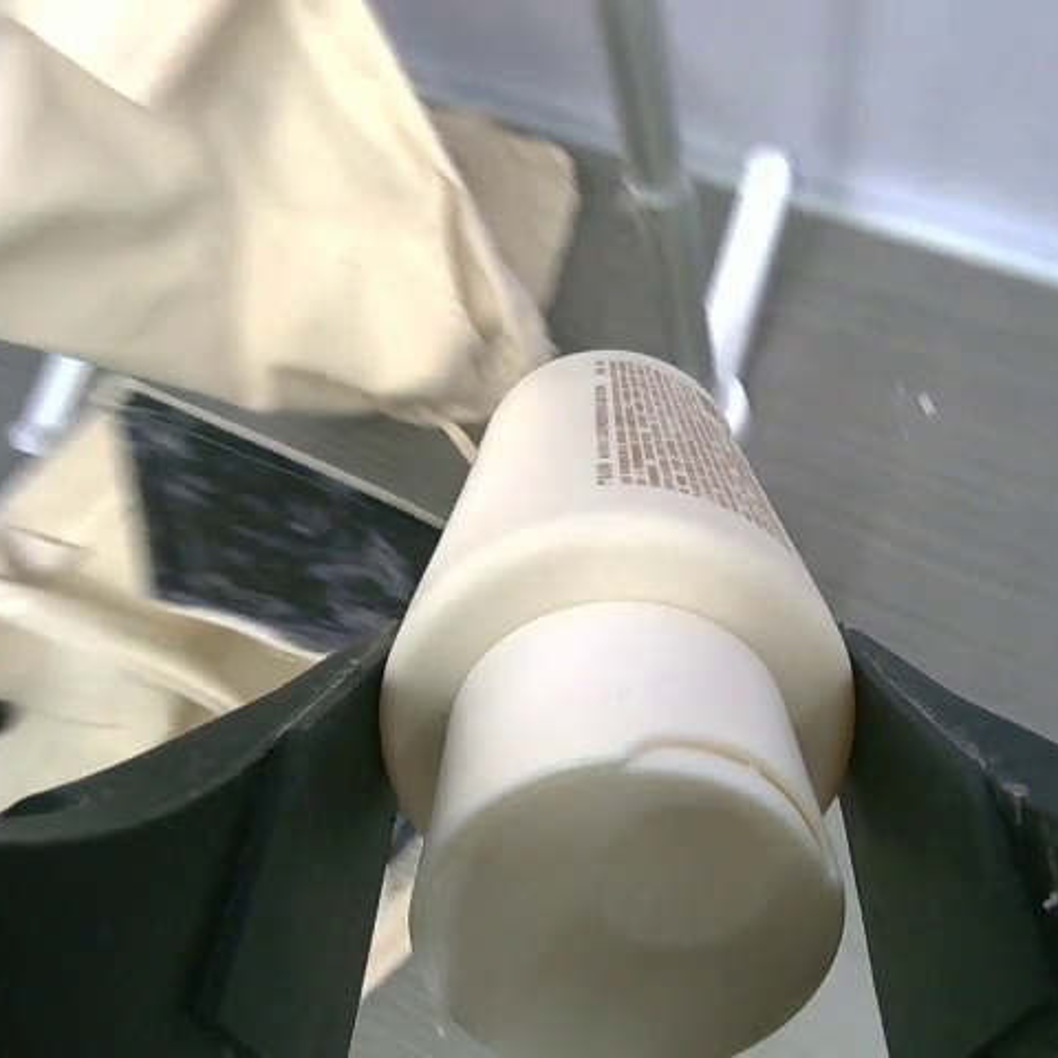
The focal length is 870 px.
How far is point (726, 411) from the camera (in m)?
0.534
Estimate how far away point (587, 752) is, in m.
0.082
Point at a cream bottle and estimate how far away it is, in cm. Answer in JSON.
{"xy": [616, 721], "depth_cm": 8.6}
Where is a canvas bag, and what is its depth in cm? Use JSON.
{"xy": [206, 197], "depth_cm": 43.2}
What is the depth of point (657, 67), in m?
0.259
